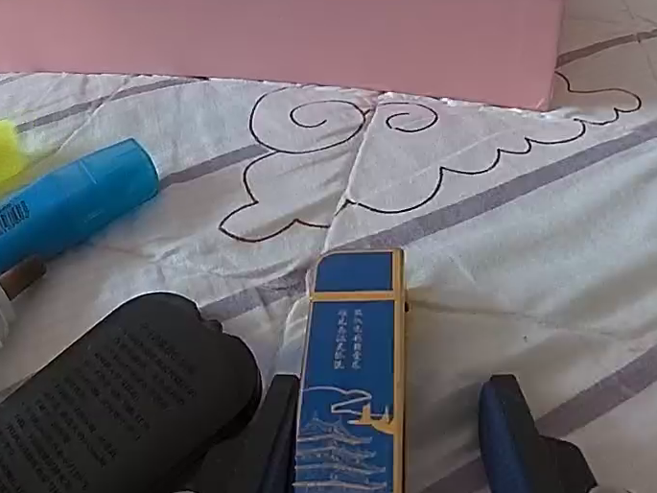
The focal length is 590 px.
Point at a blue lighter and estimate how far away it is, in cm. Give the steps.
Pixel: (349, 435)
Endpoints: (295, 434), (403, 437)
Span in the image = sqrt((403 - 295)**2 + (437 - 434)**2) = 108 px
Actual span ~ 1.9 cm
Depth = focal length * actual span / span in the image = 590 * 1.9 / 108 = 10.4 cm
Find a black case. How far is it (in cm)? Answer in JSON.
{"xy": [85, 435], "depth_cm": 10.3}
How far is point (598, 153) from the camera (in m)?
0.183
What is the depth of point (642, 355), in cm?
12.5
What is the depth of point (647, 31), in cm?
25.9
